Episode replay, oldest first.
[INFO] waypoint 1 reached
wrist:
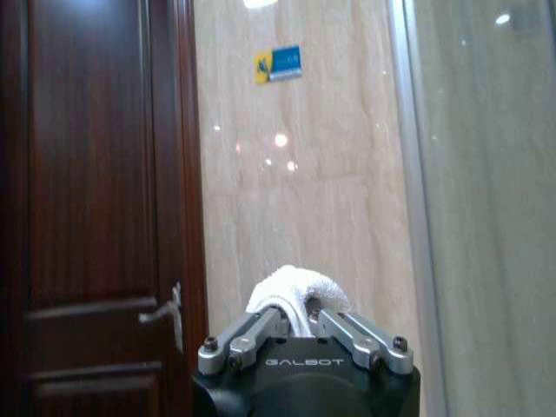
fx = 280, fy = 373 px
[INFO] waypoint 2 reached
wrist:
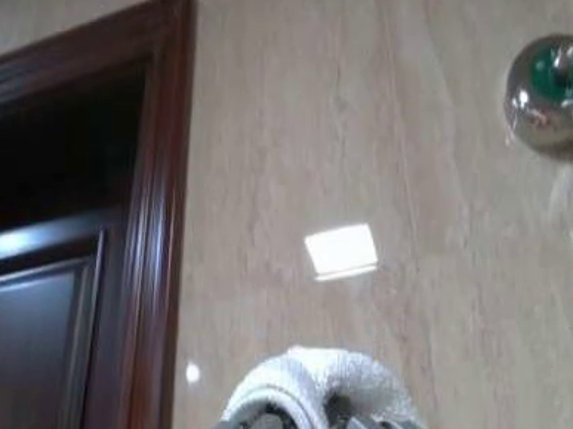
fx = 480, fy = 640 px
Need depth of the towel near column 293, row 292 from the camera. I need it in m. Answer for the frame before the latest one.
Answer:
0.179
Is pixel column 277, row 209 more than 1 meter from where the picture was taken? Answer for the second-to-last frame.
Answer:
No
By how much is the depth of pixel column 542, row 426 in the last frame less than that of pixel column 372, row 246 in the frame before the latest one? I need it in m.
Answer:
0.294
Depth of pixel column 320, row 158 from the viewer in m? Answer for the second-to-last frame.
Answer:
0.702
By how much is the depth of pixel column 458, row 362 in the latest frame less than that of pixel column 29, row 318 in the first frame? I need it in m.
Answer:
0.458
